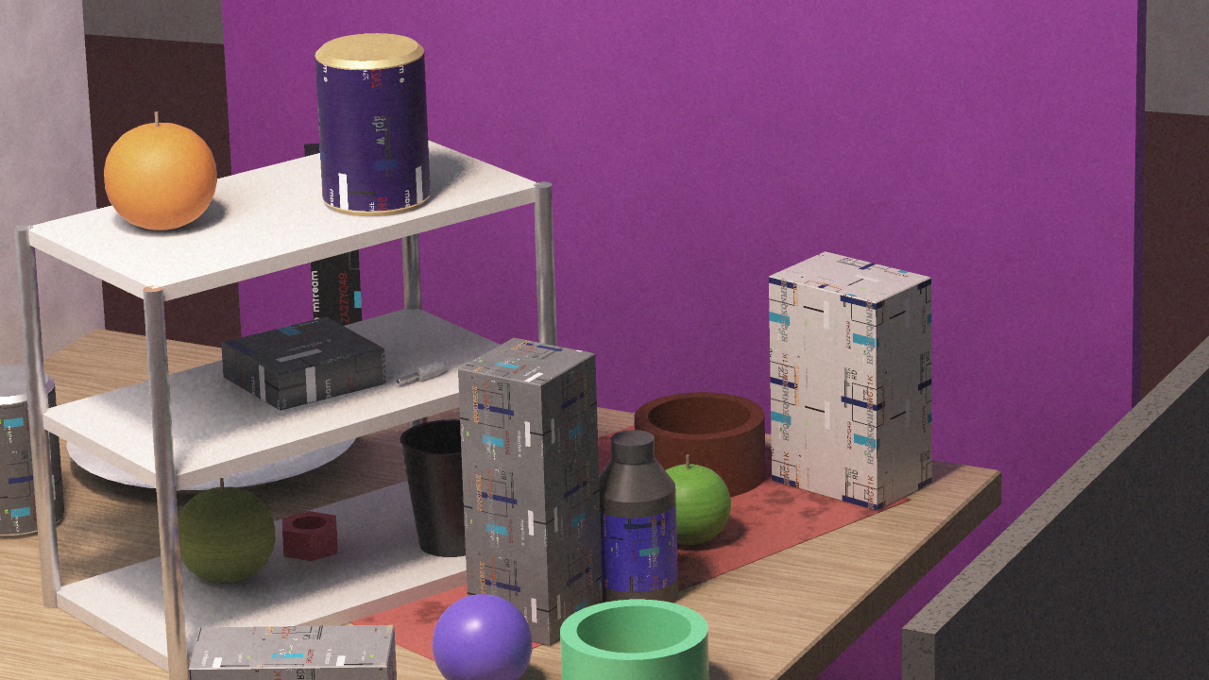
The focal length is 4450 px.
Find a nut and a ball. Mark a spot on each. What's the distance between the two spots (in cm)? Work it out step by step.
Nut: at (310, 535), depth ≈ 314.5 cm
Ball: at (482, 640), depth ≈ 292.3 cm
Gap across the image ≈ 14.1 cm
Depth gap = 314.5 - 292.3 = 22.2 cm
Total distance = sqrt(gap across the image^2 + depth gap^2) = sqrt(14.1^2 + 22.2^2) = 26.3 cm
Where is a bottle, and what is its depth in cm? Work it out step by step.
Location: (638, 522)
Opposite edges: (635, 430), (640, 599)
Size in the image = sqrt((640 - 635)^2 + (599 - 430)^2) = 169 px
Real size ≈ 11.7 cm
Distance = focal length * real size / size in the image = 4450 * 11.7 / 169 = 308.1 cm
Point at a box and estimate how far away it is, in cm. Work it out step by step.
Location: (532, 481)
Opposite edges: (526, 340), (535, 642)
Size in the image = sqrt((535 - 526)^2 + (642 - 340)^2) = 302 px
Real size ≈ 20.6 cm
Distance = focal length * real size / size in the image = 4450 * 20.6 / 302 = 303.5 cm
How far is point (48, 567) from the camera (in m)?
3.104
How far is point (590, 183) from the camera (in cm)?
368.5
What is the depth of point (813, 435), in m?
3.256
